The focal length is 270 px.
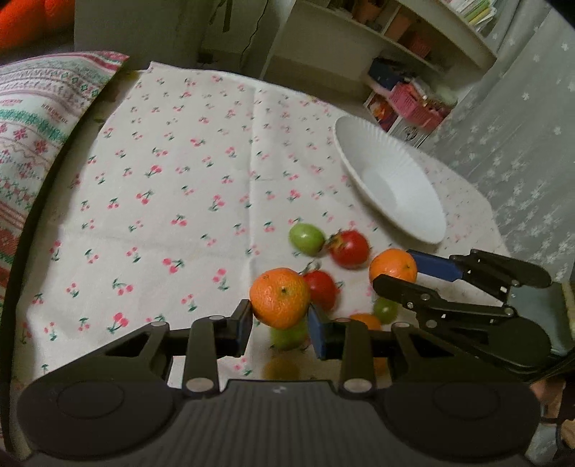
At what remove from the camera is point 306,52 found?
1067 millimetres

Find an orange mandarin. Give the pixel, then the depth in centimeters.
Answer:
(279, 297), 14.1 centimeters

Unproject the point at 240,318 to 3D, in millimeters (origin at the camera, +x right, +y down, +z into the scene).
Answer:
(-18, 32, 116)

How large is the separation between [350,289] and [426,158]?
1.306 ft

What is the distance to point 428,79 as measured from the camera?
1.065 meters

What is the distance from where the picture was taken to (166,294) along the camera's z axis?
0.631 feet

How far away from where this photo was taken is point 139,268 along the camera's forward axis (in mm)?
193

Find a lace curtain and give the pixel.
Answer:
[520, 125]

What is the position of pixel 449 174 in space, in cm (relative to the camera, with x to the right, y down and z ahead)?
(37.6, -15.9, 49.6)

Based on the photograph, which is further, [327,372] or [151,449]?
[327,372]

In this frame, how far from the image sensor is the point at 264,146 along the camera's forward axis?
0.309 metres

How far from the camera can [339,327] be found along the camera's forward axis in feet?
0.347

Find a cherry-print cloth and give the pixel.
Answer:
(161, 179)

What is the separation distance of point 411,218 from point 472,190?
14.08 inches

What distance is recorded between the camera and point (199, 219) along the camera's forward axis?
23.5 cm

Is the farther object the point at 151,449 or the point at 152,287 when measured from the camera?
the point at 152,287

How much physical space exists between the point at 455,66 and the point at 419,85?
0.311m

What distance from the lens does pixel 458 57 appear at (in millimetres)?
881

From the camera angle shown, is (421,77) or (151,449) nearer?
(151,449)

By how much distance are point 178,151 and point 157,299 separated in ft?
0.538
